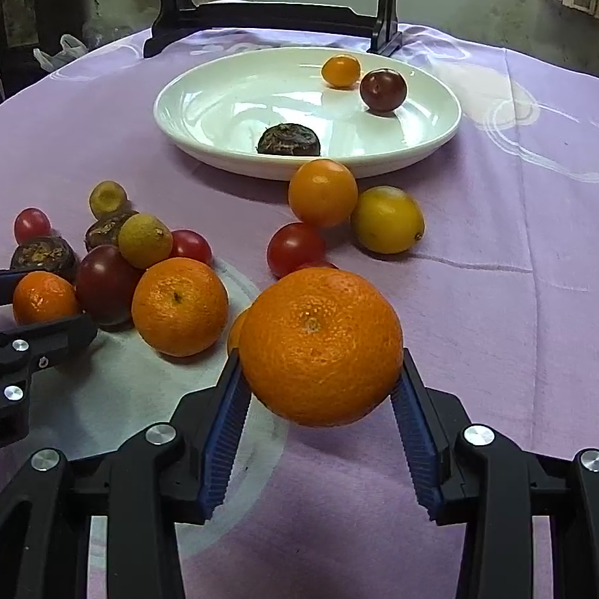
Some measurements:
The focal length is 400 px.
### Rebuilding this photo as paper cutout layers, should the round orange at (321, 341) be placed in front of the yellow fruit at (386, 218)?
yes

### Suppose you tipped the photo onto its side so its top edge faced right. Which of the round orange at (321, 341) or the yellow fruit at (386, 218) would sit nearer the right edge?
the yellow fruit

